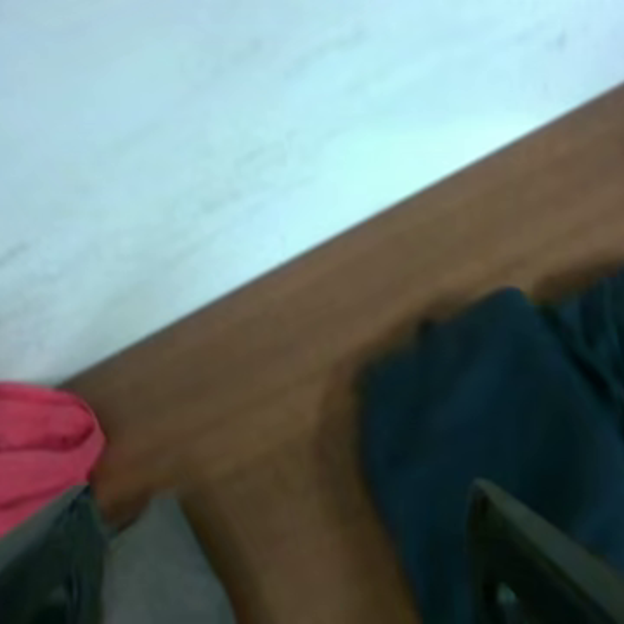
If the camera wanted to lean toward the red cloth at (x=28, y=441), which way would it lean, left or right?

left

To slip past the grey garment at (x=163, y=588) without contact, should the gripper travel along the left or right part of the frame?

right

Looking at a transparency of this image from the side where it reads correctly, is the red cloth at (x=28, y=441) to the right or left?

left

